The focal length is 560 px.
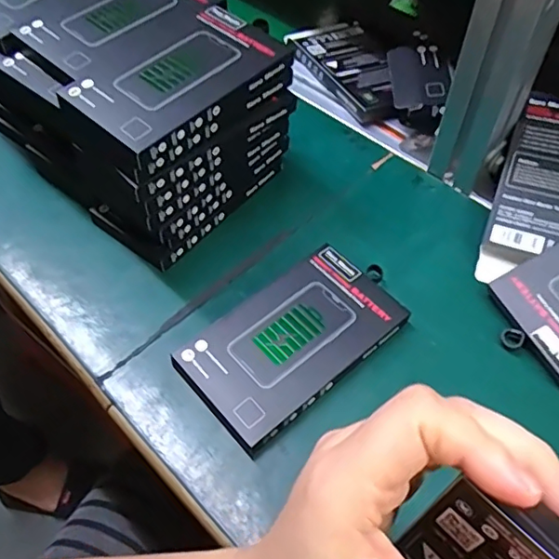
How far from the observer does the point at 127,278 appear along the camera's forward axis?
0.387 metres

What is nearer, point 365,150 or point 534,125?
point 534,125

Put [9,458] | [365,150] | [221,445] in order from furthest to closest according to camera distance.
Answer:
[9,458], [365,150], [221,445]

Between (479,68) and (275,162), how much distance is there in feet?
0.521

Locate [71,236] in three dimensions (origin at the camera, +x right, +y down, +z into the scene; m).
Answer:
(-0.156, -0.032, 0.413)

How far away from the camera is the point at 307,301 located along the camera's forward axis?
1.180 ft

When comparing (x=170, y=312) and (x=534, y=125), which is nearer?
(x=170, y=312)

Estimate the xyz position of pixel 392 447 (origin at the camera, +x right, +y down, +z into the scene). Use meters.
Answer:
(0.034, 0.051, 0.170)

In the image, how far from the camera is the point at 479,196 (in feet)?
1.431

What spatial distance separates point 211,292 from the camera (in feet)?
1.255

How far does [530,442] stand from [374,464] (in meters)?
0.052

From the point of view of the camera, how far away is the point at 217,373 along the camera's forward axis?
33.1cm

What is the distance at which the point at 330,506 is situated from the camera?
174 mm

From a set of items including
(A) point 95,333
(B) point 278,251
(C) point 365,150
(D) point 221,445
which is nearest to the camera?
(D) point 221,445

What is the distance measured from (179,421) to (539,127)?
32.4 cm

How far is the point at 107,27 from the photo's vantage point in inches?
14.94

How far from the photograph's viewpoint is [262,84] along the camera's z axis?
36.0 centimetres

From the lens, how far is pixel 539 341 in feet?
1.131

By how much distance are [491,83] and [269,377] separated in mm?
238

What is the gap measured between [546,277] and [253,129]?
0.696ft

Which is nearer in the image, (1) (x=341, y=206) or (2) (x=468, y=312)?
(2) (x=468, y=312)

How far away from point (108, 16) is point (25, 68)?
0.225 ft

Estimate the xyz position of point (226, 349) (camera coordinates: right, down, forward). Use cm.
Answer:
(-3.3, 4.3, 34.2)
